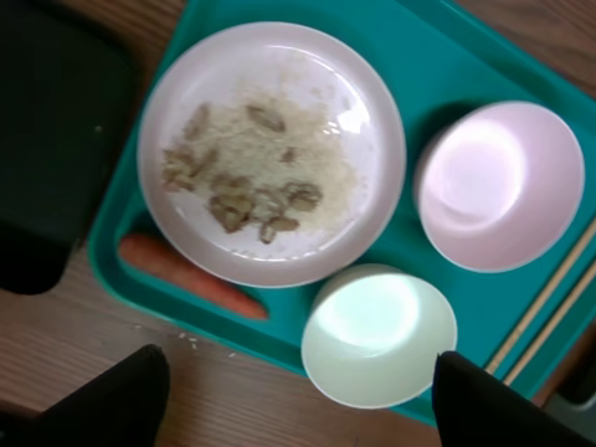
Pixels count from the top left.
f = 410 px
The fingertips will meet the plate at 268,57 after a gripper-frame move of 2.3 centimetres left, 5.3 centimetres up and 22.8 centimetres forward.
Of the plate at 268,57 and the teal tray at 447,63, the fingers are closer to the plate.
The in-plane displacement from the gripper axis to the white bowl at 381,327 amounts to 6.9 centimetres right and 16.1 centimetres down.
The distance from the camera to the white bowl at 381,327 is 34.8 centimetres.
